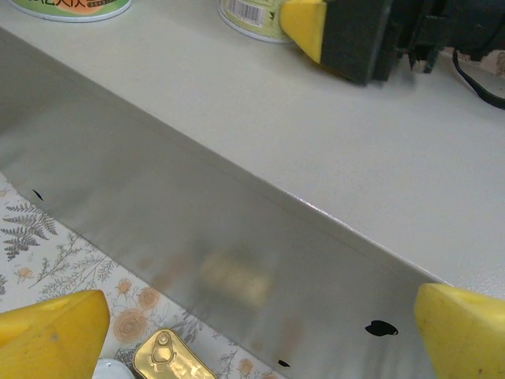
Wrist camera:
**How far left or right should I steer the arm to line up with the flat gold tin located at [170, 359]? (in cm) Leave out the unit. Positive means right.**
-10.0

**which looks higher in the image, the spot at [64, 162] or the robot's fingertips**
the spot at [64, 162]

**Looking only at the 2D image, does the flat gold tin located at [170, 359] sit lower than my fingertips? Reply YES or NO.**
YES

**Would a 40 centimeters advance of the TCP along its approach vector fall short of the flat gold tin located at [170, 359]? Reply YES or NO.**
NO

